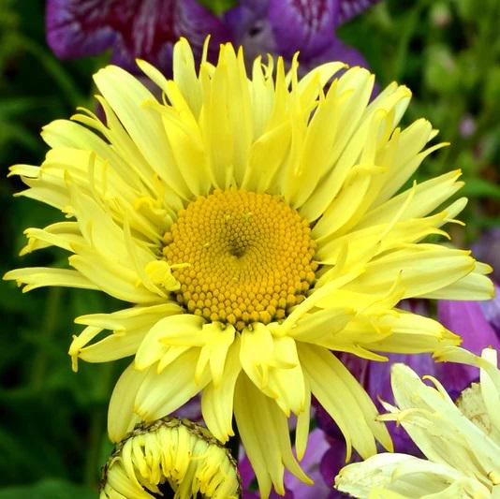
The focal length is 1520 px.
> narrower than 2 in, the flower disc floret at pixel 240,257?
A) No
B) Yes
B) Yes
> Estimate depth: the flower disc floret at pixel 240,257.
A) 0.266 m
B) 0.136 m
A) 0.266 m
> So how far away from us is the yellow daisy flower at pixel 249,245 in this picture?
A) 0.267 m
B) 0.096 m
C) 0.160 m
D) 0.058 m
A) 0.267 m
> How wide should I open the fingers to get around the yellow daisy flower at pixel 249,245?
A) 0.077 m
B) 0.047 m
A) 0.077 m
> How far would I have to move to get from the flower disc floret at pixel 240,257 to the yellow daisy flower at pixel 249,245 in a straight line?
0.003 m
